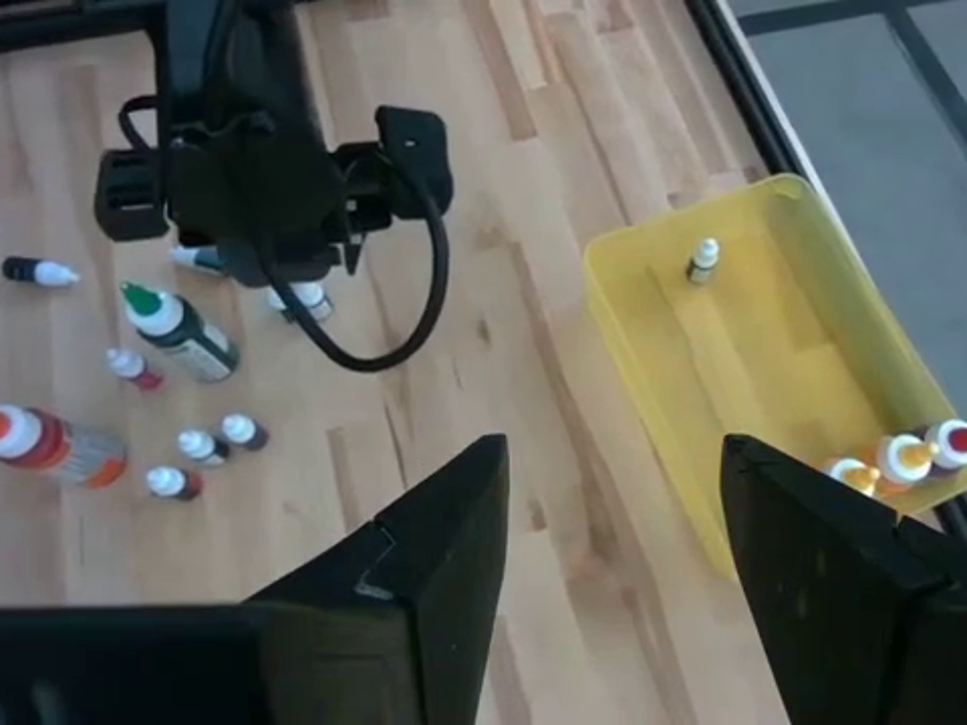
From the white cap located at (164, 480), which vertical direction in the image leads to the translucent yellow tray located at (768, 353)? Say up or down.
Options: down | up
up
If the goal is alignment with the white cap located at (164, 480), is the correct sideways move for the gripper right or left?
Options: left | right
left
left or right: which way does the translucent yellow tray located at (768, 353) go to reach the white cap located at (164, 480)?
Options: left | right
left
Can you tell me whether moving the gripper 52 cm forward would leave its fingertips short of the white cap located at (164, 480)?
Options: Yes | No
No
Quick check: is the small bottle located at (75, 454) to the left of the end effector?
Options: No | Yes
Yes
